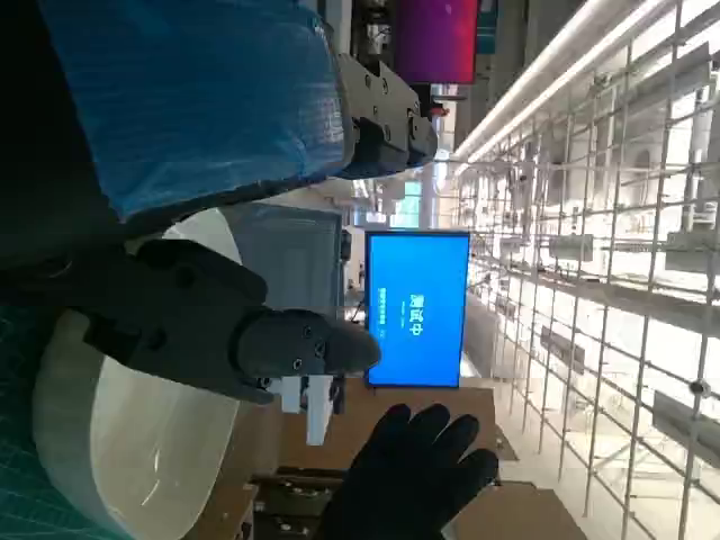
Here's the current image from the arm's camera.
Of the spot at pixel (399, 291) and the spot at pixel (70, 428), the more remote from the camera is the spot at pixel (399, 291).
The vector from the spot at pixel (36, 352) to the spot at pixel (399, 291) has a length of 1.03 metres.
